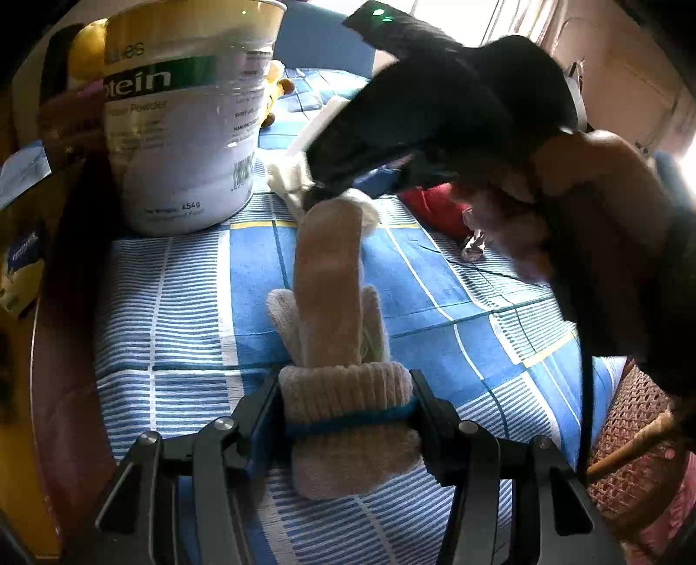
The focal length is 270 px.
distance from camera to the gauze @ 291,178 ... 19.4 centimetres
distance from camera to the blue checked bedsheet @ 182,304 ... 12.6 centimetres
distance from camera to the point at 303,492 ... 8.1 centimetres
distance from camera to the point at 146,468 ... 4.9 centimetres
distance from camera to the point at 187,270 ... 14.1 centimetres
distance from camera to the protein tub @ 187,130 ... 10.6 centimetres
